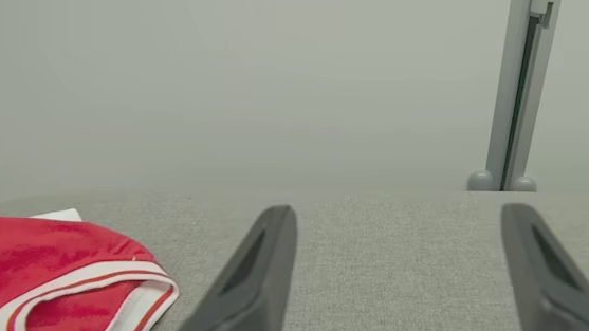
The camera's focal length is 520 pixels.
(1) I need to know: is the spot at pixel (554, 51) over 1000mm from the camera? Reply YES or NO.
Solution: NO.
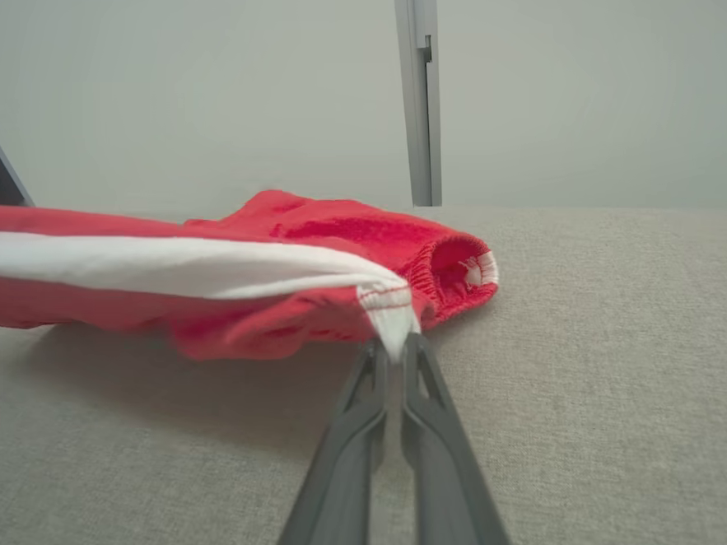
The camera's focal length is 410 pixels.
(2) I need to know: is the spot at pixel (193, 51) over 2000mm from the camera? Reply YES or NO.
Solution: NO.
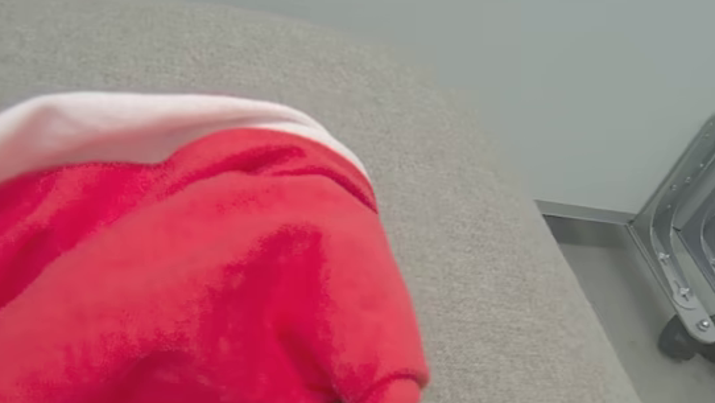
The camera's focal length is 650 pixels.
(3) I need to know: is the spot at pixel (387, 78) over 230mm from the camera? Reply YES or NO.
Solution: YES.
